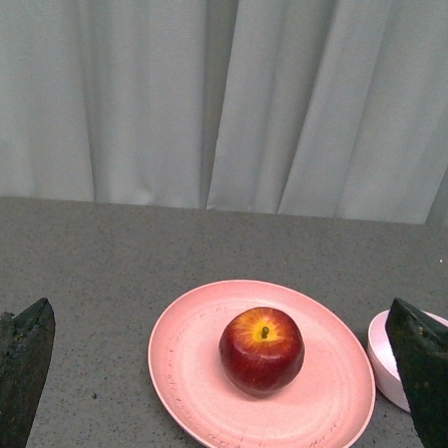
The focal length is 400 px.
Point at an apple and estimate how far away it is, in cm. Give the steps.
Location: (262, 348)
Edges: (227, 373), (297, 326)
Apparent size = √((297 − 227)² + (373 − 326)²) = 84 px
Real size ≈ 8.0 cm
Distance from the camera = focal length × real size / apparent size = 400 × 8.0 / 84 = 38.1 cm
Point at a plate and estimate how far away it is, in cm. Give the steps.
Location: (302, 427)
Edges: (152, 333), (370, 415)
Apparent size = √((370 − 152)² + (415 − 333)²) = 233 px
Real size ≈ 22.2 cm
Distance from the camera = focal length × real size / apparent size = 400 × 22.2 / 233 = 38.1 cm
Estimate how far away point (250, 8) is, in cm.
52.6
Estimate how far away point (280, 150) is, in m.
0.654
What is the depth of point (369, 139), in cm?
63.6
